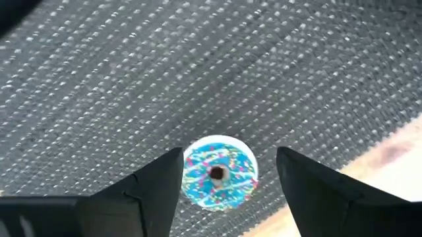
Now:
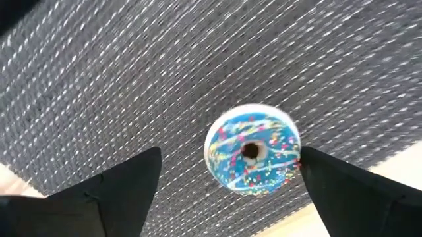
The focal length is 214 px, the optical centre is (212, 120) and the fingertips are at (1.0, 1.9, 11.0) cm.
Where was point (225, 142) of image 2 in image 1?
[193, 168]
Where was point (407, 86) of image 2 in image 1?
[337, 118]
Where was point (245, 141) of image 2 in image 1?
[210, 166]
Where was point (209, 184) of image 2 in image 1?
[182, 201]
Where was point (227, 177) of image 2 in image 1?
[196, 196]
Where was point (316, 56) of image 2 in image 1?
[265, 96]
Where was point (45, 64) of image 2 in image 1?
[40, 103]
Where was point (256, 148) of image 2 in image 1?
[221, 171]
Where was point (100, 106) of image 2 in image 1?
[87, 137]
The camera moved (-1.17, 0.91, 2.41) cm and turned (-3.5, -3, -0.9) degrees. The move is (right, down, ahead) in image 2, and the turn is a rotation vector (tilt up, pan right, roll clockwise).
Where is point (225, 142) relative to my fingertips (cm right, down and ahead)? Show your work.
Same point in image 1: (193, 168)
Lens distortion: small
Corrected for the turn = (193, 168) rotated by (3.5, 3, 0.9) degrees = (204, 154)
Shift in x = 204 − 225 = -21 px
Pixels from centre = 204 − 212 = -8 px
Depth = (focal length × move right − pixels from centre × move ahead) / shift = (214 × (-1.17) − (-8) × 2.41) / (-21) = (-250.38 − (-19.28)) / (-21) = -231.1 / (-21) = 11.0 cm
Right of the camera = (x − centre x) × depth / focal length = (225 − 212) × 11.0 / 214 = 0.7 cm
Down from the camera = (y − centre y) × depth / focal length = (142 − 120) × 11.0 / 214 = 1.1 cm
Offset = (right, down, depth) − fingertips = (0.7, 1.1, 11.0) − (1.0, 1.9, 11.0) = (-0.3, -0.8, 0.0) cm
If I closed now, would that point be between the fingertips? yes
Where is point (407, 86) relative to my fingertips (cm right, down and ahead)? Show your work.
Same point in image 1: (337, 118)
Lens distortion: small
Corrected for the turn = (337, 118) rotated by (3.5, 3, 0.9) degrees = (353, 107)
Shift in x = 353 − 407 = -54 px
Pixels from centre = 353 − 212 = 141 px
Depth = (focal length × move right − pixels from centre × move ahead) / shift = (214 × (-1.17) − 141 × 2.41) / (-54) = (-250.38 − 339.81) / (-54) = -590.19 / (-54) = 10.9 cm
Right of the camera ≈ 10.1 cm
Down from the camera ≈ -1.8 cm
Offset = (right, down, depth) − fingertips = (10.1, -1.8, 10.9) − (1.0, 1.9, 11.0) = (9.1, -3.7, -0.1) cm
If I closed now, would that point be between the fingertips? no
